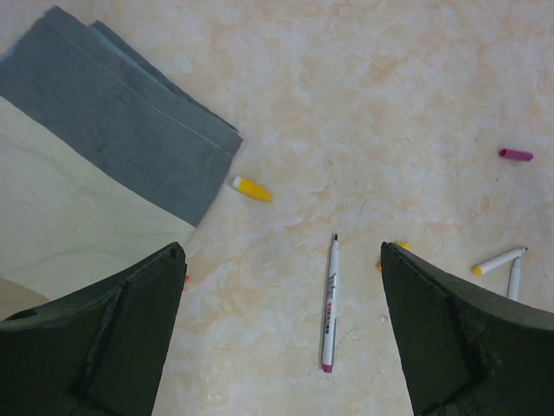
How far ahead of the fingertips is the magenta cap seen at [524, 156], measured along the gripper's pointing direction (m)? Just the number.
0.246
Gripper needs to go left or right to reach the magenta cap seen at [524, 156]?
right
